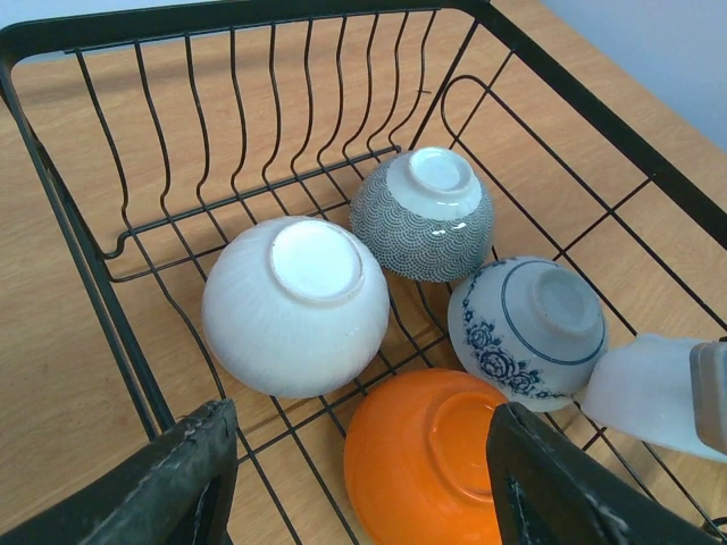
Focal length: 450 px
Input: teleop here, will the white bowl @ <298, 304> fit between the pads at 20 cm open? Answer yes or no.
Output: Yes
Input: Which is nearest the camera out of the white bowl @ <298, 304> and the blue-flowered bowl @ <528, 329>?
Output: The white bowl.
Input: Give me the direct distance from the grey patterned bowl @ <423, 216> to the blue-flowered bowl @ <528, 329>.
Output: I get 10.1 cm.
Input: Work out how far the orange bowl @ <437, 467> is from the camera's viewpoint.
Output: It's about 21.5 cm away.
